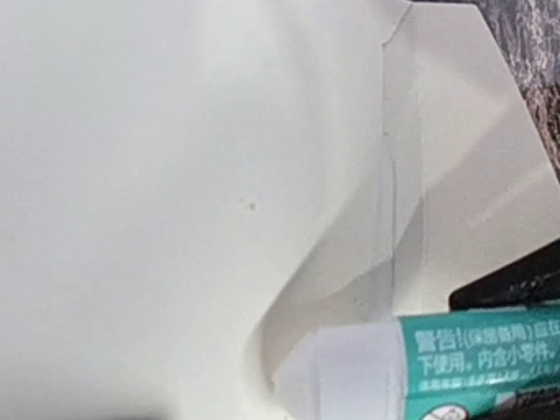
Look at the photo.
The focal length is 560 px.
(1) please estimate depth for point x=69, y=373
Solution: 85 mm
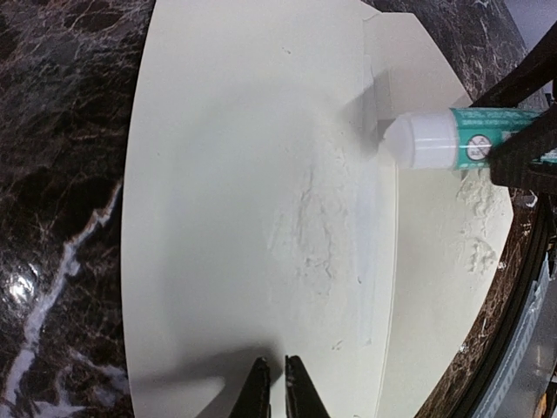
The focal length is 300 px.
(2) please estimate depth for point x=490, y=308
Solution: 177 mm
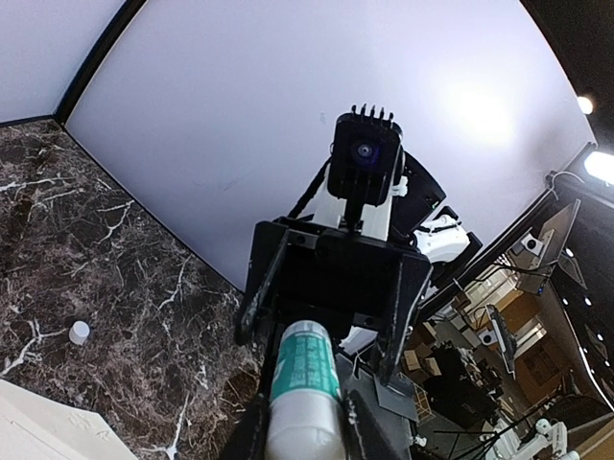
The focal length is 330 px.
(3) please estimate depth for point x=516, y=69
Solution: 568 mm
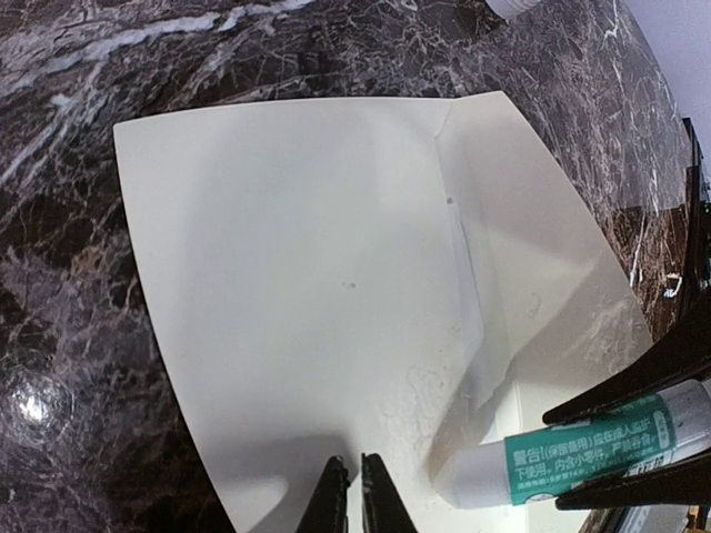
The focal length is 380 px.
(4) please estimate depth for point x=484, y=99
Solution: 131 mm
